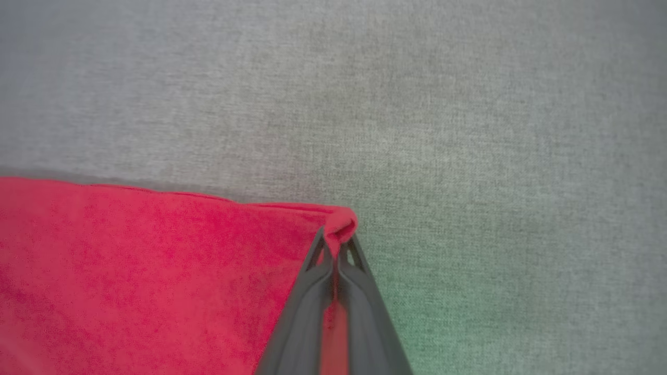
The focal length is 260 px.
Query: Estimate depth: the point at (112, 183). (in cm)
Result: 13.2
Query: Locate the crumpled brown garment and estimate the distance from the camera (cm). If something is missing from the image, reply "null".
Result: null
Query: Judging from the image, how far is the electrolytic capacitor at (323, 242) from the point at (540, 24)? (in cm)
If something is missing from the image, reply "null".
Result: null
